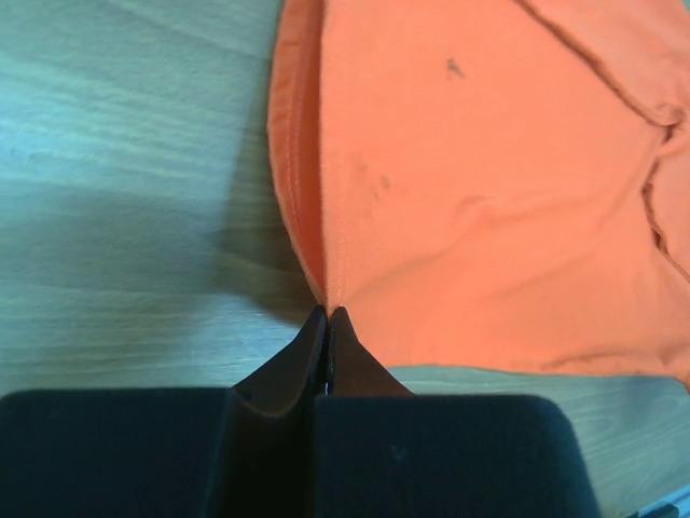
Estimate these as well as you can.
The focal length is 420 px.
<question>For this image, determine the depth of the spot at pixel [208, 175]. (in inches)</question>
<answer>6.9</answer>
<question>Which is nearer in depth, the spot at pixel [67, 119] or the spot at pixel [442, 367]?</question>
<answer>spot at pixel [67, 119]</answer>
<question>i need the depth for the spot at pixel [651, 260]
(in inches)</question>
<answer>15.2</answer>
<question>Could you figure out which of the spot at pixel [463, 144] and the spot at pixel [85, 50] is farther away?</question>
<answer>spot at pixel [463, 144]</answer>
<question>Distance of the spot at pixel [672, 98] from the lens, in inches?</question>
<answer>14.5</answer>
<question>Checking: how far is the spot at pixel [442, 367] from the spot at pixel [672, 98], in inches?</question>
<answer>12.8</answer>
